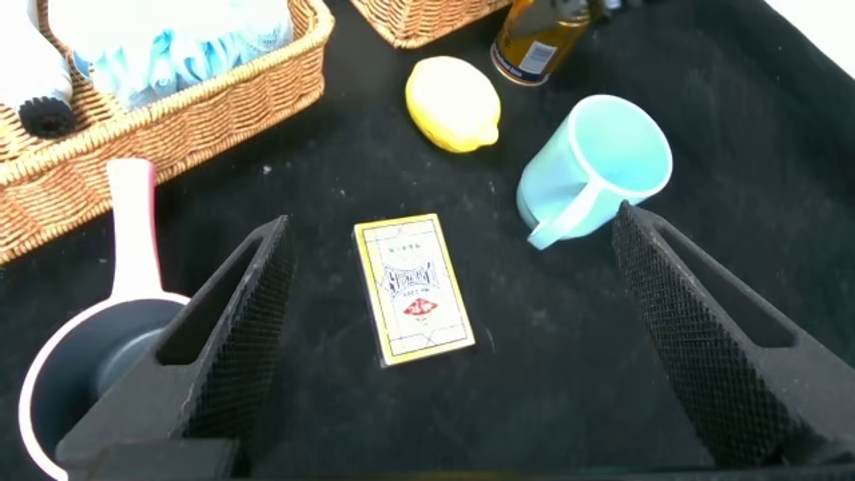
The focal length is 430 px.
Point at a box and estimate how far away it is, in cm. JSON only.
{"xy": [413, 290], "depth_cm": 28.9}
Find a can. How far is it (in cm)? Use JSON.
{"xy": [536, 50], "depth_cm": 38.7}
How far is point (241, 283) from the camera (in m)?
0.09
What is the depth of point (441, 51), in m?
0.41
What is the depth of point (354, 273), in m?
0.30
